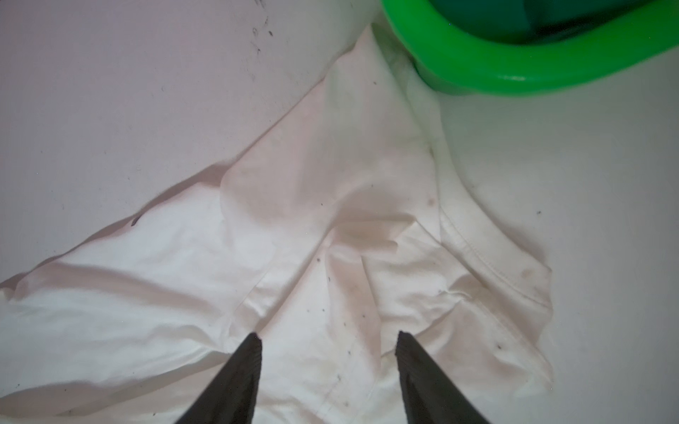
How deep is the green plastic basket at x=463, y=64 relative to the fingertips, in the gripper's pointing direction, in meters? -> Roughly 0.047m ahead of the tips.
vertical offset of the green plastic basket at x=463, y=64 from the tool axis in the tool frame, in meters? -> It's 0.094m up in the gripper's frame.
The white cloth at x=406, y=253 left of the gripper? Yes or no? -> No.
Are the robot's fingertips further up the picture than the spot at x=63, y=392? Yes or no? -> Yes.
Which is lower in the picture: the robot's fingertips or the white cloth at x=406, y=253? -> The robot's fingertips are lower in the picture.
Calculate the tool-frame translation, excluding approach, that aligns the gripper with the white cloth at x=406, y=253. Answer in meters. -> Shift 0.064m right and 0.024m down.
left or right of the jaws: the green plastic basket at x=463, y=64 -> I'm going with right.
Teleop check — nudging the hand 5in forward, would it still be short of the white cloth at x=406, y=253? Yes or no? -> No.
